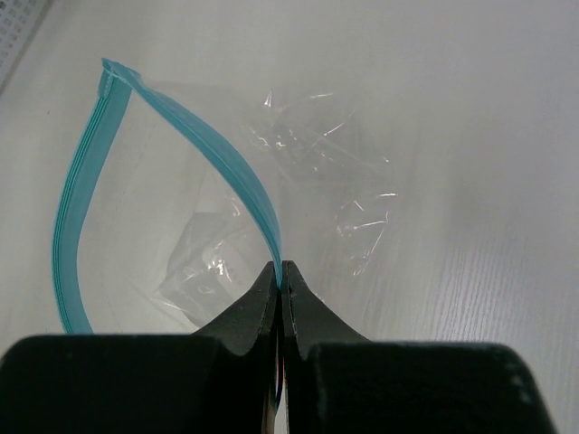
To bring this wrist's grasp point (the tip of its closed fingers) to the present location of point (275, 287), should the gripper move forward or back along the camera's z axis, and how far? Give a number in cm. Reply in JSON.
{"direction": "back", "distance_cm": 3.6}

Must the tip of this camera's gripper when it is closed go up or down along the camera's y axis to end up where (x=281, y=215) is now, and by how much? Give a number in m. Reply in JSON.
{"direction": "up", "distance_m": 0.024}

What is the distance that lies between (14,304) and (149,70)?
0.900ft

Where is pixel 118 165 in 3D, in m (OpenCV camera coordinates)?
(-0.166, -0.053, 0.342)

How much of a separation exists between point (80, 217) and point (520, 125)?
1.283 feet

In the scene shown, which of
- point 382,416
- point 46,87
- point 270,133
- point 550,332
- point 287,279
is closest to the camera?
point 382,416

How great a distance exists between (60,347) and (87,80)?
412 millimetres

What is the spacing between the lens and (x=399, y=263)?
0.875 feet

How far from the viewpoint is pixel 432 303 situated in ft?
0.846

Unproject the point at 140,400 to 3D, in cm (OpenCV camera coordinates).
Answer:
(-1.3, 1.6, 3.0)

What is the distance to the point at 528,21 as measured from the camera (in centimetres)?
26.2

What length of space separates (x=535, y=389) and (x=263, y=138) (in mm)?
290

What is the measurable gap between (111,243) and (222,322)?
29.3cm

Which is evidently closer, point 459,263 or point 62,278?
point 459,263

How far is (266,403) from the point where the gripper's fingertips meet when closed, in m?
0.093

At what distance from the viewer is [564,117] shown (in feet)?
0.816

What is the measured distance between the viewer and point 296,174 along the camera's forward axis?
11.62 inches

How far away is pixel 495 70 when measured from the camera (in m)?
0.264

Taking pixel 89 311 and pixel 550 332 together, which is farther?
pixel 89 311

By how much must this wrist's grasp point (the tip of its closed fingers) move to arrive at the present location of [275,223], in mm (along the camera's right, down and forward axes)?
(-8, -17, 147)

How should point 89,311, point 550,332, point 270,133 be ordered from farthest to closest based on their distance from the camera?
point 89,311
point 270,133
point 550,332

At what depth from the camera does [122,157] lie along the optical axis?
0.342 m

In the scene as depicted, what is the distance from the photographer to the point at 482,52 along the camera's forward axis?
10.53 inches

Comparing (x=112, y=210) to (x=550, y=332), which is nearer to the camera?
(x=550, y=332)

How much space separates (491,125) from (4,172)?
475mm

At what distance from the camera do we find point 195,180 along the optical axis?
31.8cm

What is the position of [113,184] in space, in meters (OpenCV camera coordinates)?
(-0.170, -0.034, 0.342)
